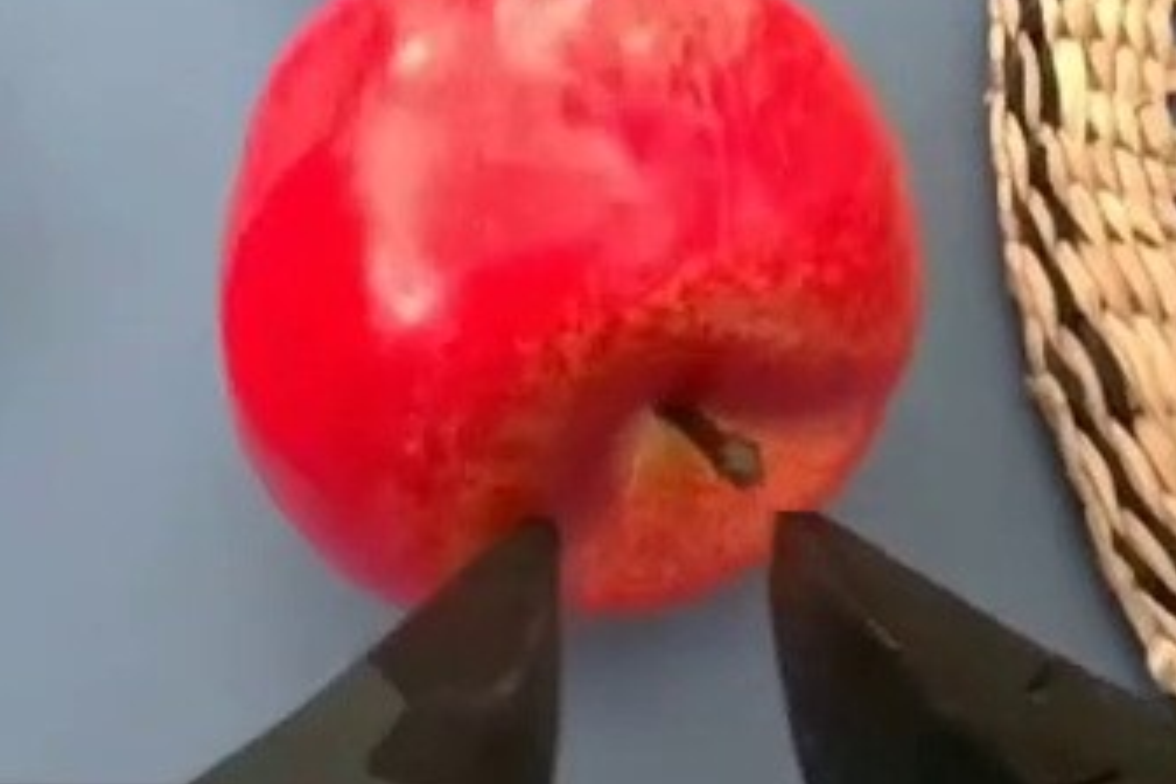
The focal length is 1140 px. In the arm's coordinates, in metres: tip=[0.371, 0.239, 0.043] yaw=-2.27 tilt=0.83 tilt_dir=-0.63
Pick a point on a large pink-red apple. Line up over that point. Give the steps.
Large pink-red apple: at (575, 239)
Where the gripper would land: (662, 591)
Gap right in the image ≈ -0.007 m
Gap up in the image ≈ 0.021 m
Image right, in the arm's axes = (cos(yaw), sin(yaw)) = (cos(-2.27), sin(-2.27)) = (-0.644, -0.765)
Image up, in the arm's axes = (-sin(yaw), cos(yaw)) = (0.765, -0.644)
Move = gap right * image right + gap up * image up = -0.007 * (-0.644, -0.765) + 0.021 * (0.765, -0.644) = (0.021, -0.008) m
Target = tip + move = (0.371, 0.239) + (0.021, -0.008) = (0.392, 0.231) m
Distance to move = sqrt(0.021^2 + (-0.008)^2) = 0.022 m
Lined up before the move (within 0.02 m)? 0.022 >= 0.02, so no
